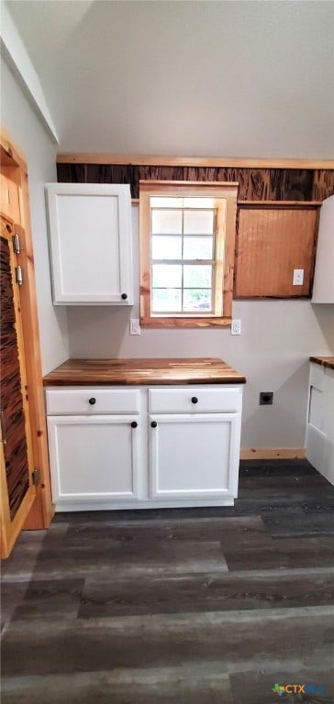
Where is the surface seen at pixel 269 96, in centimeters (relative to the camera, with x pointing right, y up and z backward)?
(59, 146, -160)

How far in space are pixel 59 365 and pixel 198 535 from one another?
53.3 inches

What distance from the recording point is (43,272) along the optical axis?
64.6 inches

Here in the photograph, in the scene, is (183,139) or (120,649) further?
(183,139)

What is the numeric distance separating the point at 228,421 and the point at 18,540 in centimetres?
136

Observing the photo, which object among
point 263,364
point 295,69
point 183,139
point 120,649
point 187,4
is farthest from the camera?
point 263,364

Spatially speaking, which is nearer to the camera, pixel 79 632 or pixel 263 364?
pixel 79 632

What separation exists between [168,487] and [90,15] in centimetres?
245

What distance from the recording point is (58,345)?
189cm

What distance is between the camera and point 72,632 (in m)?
1.12

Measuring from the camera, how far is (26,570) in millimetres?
1375

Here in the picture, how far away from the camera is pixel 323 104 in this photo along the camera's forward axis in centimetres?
166

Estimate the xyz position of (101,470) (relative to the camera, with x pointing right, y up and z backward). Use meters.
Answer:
(-0.40, -0.72, -1.70)

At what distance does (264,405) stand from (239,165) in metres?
1.80

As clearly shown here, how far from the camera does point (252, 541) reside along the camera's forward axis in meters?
1.55

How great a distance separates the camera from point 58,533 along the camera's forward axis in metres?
1.60

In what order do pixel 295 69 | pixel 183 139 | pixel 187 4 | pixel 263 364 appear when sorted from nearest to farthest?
pixel 187 4, pixel 295 69, pixel 183 139, pixel 263 364

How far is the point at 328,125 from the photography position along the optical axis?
176 centimetres

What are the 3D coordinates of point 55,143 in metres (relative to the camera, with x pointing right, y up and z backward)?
(-0.72, 1.35, -1.82)

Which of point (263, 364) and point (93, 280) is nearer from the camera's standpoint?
point (93, 280)

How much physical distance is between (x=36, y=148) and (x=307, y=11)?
4.81ft

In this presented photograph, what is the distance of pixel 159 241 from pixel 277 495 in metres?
2.01

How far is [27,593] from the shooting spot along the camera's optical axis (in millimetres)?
1268
